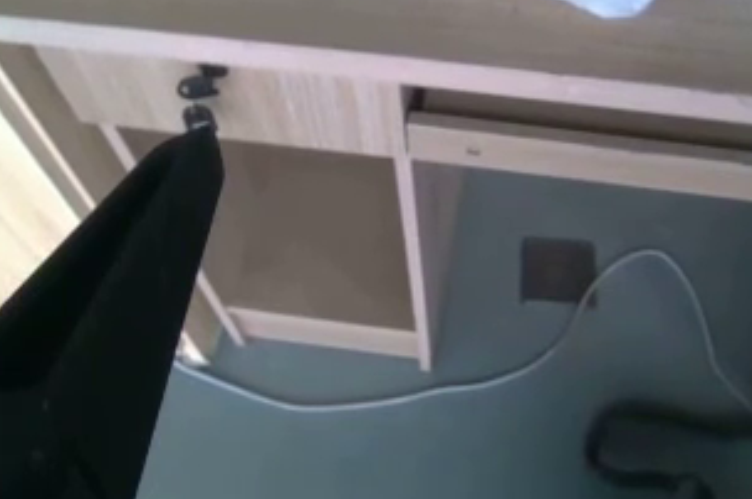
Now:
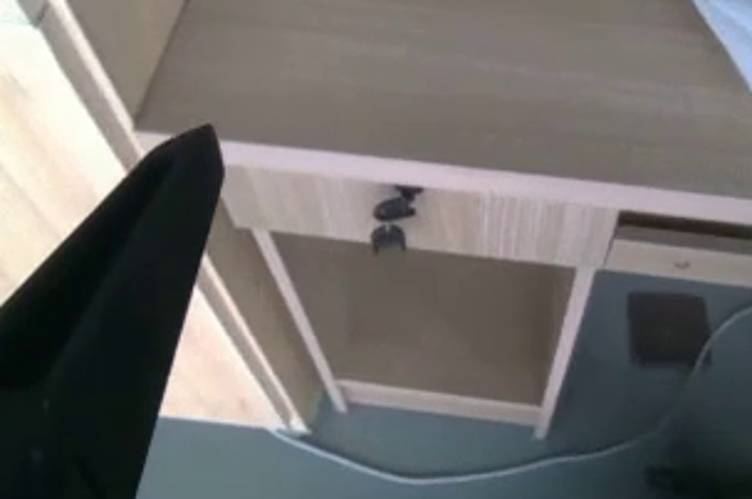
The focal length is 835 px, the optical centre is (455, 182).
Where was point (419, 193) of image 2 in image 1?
[223, 74]
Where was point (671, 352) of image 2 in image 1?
[557, 291]
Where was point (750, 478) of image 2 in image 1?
[624, 406]
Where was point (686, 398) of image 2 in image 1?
[568, 334]
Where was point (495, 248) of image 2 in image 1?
[309, 136]
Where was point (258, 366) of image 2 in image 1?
hidden
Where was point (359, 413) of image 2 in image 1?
[256, 347]
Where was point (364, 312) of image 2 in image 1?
[259, 247]
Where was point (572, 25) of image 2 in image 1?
out of view
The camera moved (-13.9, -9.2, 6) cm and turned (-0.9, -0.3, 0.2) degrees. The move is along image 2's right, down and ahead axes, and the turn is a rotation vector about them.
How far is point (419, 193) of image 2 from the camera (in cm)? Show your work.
In image 1: (223, 74)
Lens distortion: small
Without the rotation = (223, 74) rotated by (0.9, 0.3, -0.2) degrees = (227, 62)
Shift in x = 227 - 419 = -192 px
Pixels from centre = 227 - 455 = -228 px
Depth = (focal length · move right - pixels from centre · move ahead) / shift = (835 · (-13.9) - (-228) · 6) / (-192) = (-11606.5 - (-1368)) / (-192) = -10238.5 / (-192) = 53.3 cm
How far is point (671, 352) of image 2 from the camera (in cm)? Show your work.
In image 1: (557, 291)
Lens distortion: small
Without the rotation = (557, 291) rotated by (0.9, 0.3, -0.2) degrees = (562, 277)
Shift in x = 562 - 671 = -109 px
Pixels from centre = 562 - 455 = 107 px
Depth = (focal length · move right - pixels from centre · move ahead) / shift = (835 · (-13.9) - 107 · 6) / (-109) = (-11606.5 - 642) / (-109) = -12248.5 / (-109) = 112.4 cm
